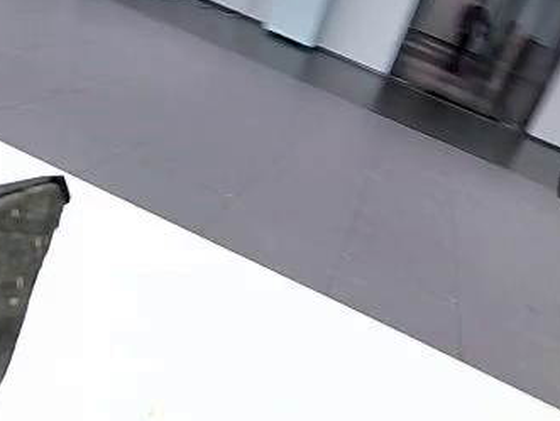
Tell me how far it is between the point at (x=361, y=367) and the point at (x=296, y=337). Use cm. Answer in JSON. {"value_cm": 5.5}
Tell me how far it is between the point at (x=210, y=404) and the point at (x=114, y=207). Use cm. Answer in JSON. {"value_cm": 21.4}
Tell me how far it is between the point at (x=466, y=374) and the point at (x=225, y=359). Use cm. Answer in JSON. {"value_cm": 20.4}
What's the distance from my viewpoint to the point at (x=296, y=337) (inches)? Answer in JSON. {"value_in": 16.0}
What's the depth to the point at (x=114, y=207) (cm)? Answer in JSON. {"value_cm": 47.6}
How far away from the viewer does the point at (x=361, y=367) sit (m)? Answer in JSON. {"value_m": 0.400}
